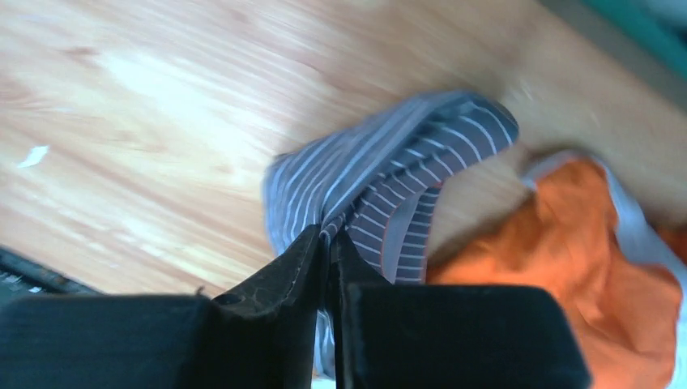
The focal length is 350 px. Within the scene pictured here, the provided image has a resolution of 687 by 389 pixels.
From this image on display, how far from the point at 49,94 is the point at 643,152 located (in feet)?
1.152

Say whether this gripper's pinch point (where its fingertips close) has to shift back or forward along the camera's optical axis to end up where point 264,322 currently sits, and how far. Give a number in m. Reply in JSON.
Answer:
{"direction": "back", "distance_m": 0.101}

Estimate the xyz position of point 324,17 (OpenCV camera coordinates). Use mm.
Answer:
(-8, -88, 174)

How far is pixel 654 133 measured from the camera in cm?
16.4

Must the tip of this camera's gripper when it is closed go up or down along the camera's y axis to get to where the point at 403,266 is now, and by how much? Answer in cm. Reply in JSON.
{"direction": "down", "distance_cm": 2.1}

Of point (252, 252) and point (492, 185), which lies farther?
point (252, 252)

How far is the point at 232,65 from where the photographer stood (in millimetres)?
194

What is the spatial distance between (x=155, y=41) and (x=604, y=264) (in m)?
0.258

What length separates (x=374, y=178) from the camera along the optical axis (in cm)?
15.4

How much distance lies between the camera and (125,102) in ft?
0.720

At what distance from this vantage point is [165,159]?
231 mm

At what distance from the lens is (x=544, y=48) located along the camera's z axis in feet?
0.524

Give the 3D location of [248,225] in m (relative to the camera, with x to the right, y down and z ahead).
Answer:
(-0.063, 0.023, 0.240)

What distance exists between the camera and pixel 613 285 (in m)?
0.153

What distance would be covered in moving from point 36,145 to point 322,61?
22.5 centimetres

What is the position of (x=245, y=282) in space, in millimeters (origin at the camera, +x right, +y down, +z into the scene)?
(-23, 22, 86)

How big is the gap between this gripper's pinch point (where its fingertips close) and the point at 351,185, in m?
0.024

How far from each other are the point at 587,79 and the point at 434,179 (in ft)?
0.281

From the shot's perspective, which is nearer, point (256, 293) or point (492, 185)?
point (256, 293)

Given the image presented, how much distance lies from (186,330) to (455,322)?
2.5cm

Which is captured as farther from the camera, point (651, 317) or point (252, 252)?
point (252, 252)

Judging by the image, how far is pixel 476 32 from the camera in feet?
0.534

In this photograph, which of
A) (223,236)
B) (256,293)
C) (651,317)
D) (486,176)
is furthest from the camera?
(223,236)

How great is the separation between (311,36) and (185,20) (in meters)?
0.073

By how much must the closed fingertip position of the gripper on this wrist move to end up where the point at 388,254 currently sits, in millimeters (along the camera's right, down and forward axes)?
(30, 13, 26)

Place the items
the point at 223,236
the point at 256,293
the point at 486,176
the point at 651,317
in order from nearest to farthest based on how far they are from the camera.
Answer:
the point at 256,293
the point at 651,317
the point at 486,176
the point at 223,236

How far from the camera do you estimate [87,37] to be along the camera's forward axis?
0.206 meters
